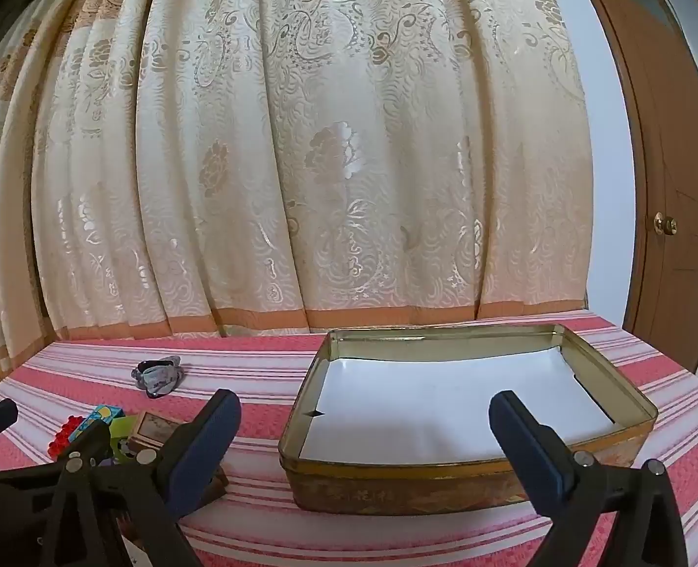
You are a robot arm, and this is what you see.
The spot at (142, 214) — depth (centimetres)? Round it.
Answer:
38
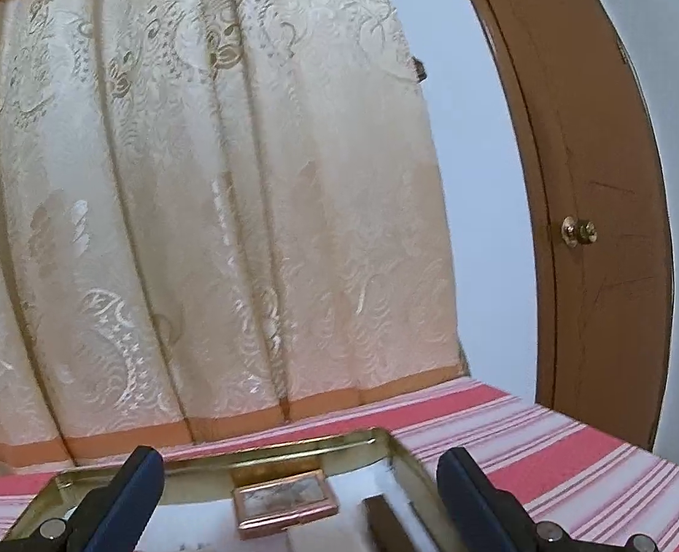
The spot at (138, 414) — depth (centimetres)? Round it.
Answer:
35
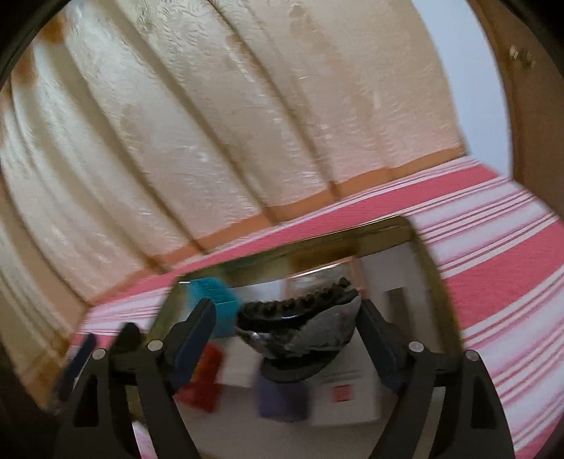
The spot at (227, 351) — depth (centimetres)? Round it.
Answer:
17
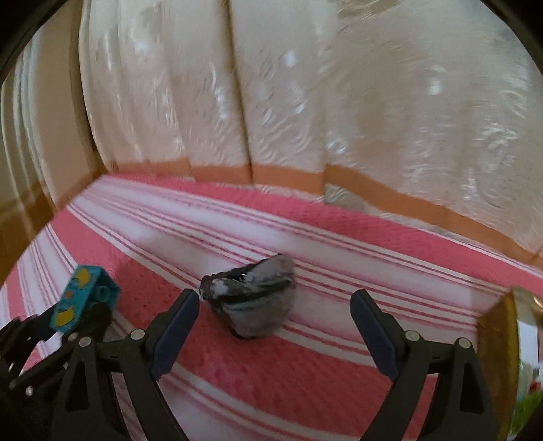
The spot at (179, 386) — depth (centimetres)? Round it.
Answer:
10
